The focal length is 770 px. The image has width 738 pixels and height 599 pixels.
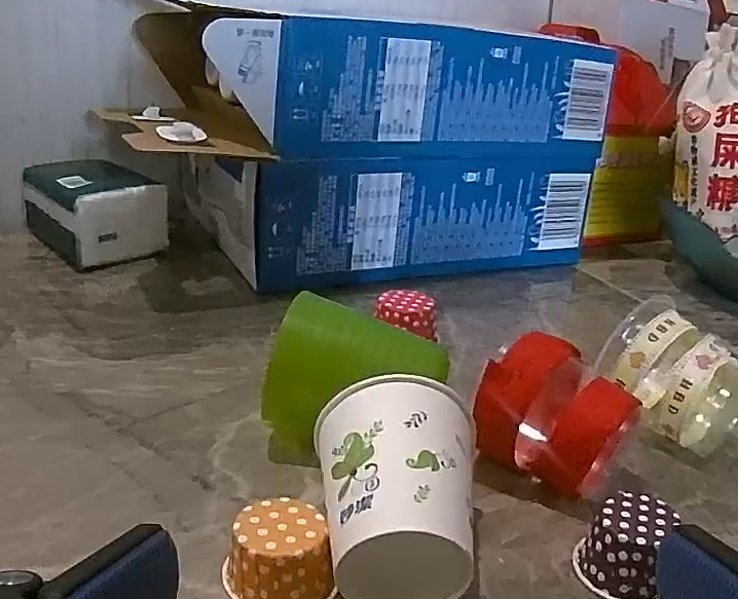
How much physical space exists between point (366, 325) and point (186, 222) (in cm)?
37.1

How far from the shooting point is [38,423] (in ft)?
1.260

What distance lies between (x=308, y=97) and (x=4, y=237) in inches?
13.42

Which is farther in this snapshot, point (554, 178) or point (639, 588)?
point (554, 178)

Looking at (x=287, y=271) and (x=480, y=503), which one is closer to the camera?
(x=480, y=503)

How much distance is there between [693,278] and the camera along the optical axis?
664mm

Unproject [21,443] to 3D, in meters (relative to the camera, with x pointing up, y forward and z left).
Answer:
(-0.072, 0.365, 0.182)

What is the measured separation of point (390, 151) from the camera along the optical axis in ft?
1.819

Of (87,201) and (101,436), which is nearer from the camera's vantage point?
(101,436)

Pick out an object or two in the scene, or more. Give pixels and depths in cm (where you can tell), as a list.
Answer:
- marble table [26, 410]: 39.4 cm
- red-banded clear cup [555, 410]
- green cup [339, 369]
- tissue box [98, 215]: 58.0 cm
- white pouch [729, 139]: 57.1 cm

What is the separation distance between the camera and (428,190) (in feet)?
1.918

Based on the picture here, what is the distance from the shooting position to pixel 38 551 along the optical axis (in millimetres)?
293

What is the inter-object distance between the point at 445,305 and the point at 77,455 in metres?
0.300

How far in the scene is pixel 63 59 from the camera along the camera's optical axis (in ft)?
2.141

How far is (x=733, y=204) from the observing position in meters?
0.565

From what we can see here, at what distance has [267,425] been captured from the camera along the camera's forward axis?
14.66 inches

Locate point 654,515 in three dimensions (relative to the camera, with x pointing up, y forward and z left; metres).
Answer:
(-0.089, 0.295, -0.119)

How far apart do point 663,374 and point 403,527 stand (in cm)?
19.8
